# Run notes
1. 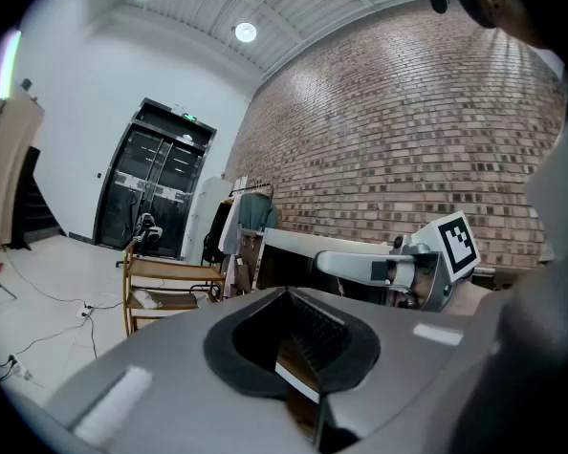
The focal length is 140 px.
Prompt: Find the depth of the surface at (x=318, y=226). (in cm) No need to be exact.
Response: 110

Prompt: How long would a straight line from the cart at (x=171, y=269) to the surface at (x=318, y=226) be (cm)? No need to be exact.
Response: 115

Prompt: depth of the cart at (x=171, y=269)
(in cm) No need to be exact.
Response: 87

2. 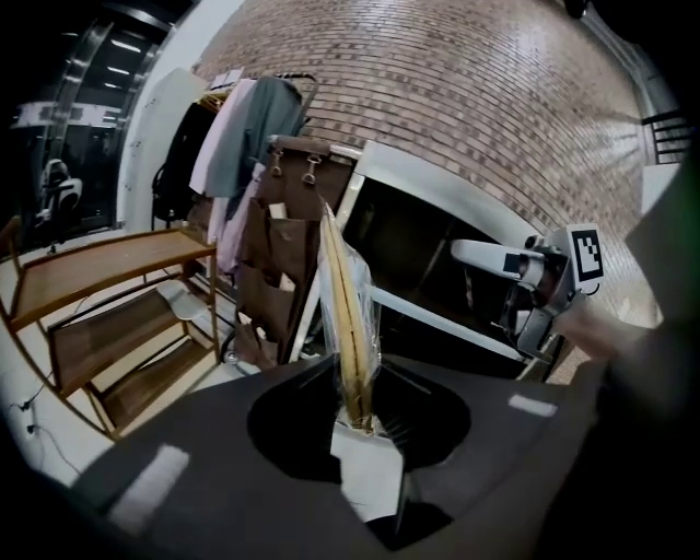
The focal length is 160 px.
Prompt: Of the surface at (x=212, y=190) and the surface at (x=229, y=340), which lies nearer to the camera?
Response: surface at (x=212, y=190)

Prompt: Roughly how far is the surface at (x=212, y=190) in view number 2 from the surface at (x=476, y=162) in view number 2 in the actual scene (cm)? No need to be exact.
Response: 116

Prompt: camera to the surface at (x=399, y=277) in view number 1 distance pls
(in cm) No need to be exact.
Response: 12

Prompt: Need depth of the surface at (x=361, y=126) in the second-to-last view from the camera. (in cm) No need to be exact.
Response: 94

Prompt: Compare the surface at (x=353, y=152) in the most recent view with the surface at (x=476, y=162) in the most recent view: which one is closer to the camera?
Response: surface at (x=353, y=152) in the most recent view

